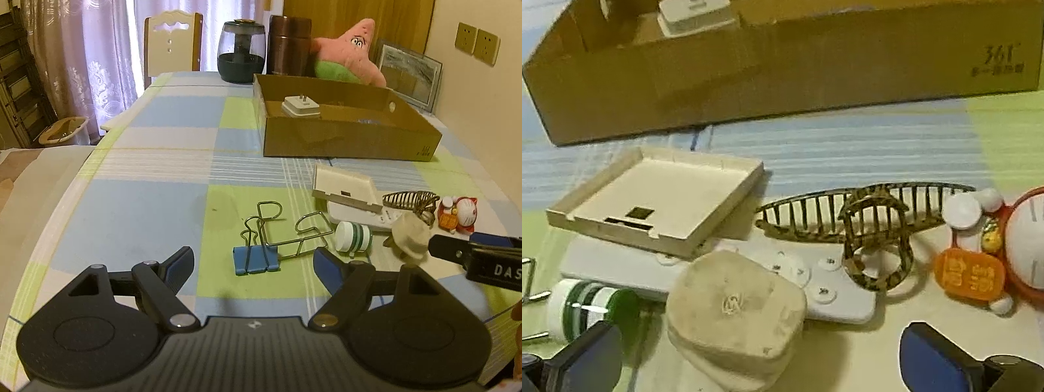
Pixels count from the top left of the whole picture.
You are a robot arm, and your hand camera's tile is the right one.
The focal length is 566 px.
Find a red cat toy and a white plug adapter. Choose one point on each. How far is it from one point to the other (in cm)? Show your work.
Red cat toy: pixel (1042, 248), depth ≈ 19.5 cm
White plug adapter: pixel (696, 14), depth ≈ 43.6 cm
Offset across the image ≈ 22.9 cm
Depth offset = 43.6 - 19.5 = 24.1 cm
Total distance = sqrt(offset across the image^2 + depth offset^2) = sqrt(22.9^2 + 24.1^2) = 33.2 cm
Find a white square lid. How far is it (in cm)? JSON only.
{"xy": [661, 197], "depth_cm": 29.6}
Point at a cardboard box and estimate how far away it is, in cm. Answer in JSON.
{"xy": [785, 66], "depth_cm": 33.1}
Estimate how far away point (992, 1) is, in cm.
29.9
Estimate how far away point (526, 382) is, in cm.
8.2
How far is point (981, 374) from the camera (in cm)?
9.3
